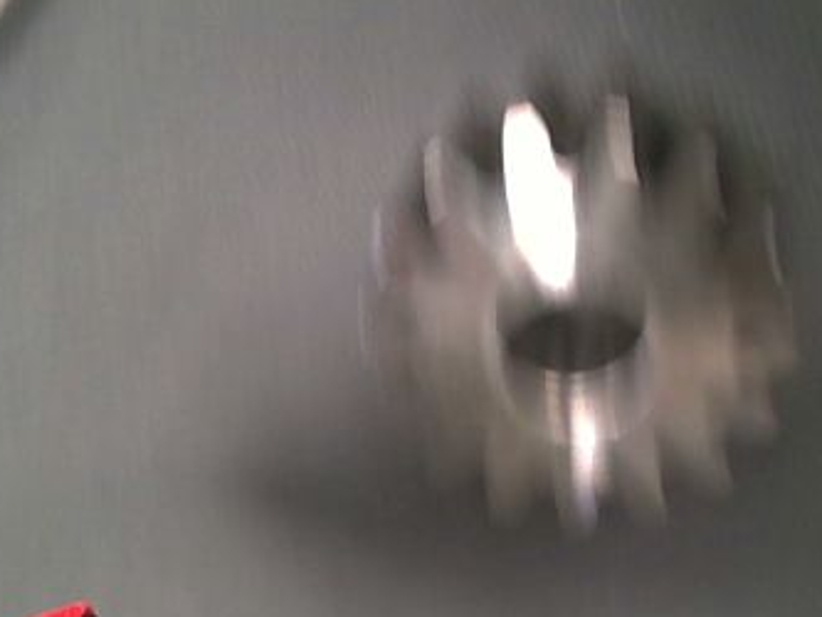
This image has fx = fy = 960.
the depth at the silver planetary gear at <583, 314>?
11.7 centimeters
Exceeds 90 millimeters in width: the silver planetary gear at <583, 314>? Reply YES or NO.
NO
